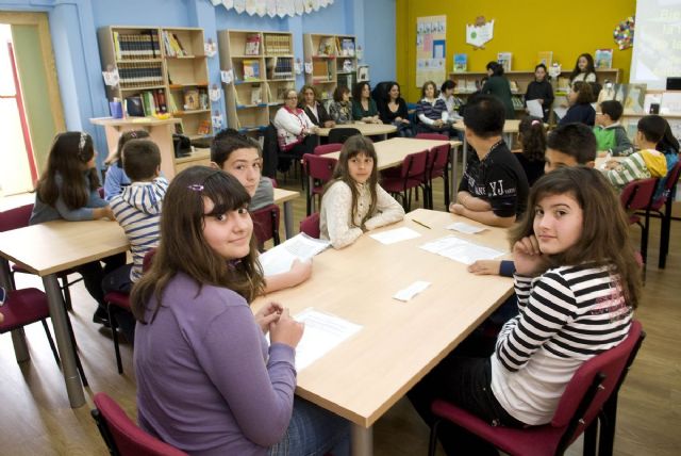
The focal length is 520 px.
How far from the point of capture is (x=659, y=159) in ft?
11.7

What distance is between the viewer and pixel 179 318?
1095mm

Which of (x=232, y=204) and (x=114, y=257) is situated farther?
(x=114, y=257)

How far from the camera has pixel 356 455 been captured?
1.34m

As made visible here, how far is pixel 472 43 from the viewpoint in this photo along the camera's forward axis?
30.1 feet

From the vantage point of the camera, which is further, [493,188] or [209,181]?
[493,188]

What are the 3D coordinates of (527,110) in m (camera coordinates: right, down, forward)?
(3.01, -1.89, 8.45)

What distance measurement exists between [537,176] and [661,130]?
94 centimetres

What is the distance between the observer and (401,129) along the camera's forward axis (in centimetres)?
808

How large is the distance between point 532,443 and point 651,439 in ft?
3.64

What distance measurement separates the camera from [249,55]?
7.14m

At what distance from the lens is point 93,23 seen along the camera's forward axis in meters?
5.61

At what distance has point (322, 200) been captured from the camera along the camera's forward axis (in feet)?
8.49

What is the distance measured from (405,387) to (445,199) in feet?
15.3

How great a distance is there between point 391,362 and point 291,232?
7.50 ft

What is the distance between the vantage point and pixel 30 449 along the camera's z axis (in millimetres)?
2248

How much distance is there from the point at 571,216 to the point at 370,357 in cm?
65

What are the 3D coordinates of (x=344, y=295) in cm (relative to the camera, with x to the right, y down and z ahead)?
(1, 23, 182)

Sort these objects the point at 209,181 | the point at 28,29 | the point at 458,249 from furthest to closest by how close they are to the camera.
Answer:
the point at 28,29
the point at 458,249
the point at 209,181

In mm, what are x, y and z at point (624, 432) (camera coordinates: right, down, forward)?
(1196, 860, 2215)

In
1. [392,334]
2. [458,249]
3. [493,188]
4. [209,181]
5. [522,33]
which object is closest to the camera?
[209,181]

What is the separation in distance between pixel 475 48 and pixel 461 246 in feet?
25.7

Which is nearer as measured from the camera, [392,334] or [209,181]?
[209,181]
